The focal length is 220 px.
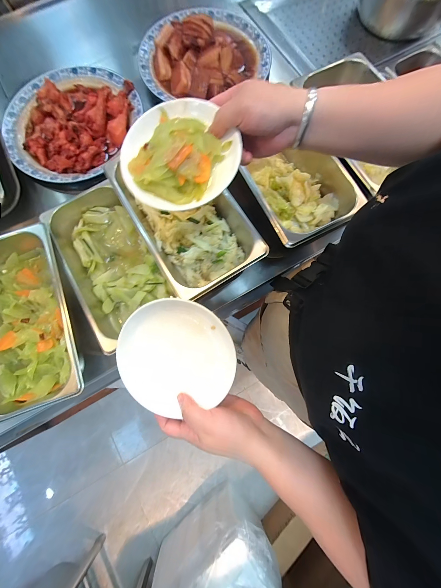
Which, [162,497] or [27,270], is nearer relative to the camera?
[27,270]

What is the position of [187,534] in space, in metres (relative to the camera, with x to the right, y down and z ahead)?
(-0.145, 1.060, 0.920)

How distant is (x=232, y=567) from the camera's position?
2.414 ft

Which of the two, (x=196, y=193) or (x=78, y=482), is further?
(x=78, y=482)

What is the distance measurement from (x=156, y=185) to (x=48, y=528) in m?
1.805

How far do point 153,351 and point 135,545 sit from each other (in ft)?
4.830

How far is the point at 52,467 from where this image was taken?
45.25 inches

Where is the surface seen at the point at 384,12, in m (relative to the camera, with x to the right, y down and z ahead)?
(0.453, -0.777, 0.626)

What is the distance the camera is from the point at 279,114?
9.56 inches

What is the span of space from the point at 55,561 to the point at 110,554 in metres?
0.283

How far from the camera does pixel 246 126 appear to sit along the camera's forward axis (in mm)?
251

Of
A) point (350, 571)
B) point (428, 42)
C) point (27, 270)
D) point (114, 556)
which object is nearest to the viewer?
point (350, 571)

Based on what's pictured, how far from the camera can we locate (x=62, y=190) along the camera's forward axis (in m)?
0.535

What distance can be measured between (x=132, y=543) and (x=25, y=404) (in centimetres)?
128.4

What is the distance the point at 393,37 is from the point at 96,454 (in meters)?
2.074

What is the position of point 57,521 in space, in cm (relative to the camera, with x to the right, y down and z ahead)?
(-85.8, 120.5, 109.5)

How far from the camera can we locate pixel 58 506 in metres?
1.119

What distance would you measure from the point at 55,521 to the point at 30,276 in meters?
1.483

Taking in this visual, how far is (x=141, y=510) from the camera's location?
1071mm

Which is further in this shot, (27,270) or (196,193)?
(27,270)

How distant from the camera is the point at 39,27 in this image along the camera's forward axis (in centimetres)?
97.0

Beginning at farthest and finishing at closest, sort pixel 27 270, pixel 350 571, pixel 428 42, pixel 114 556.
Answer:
1. pixel 114 556
2. pixel 428 42
3. pixel 27 270
4. pixel 350 571

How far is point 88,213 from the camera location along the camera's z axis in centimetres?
46.3
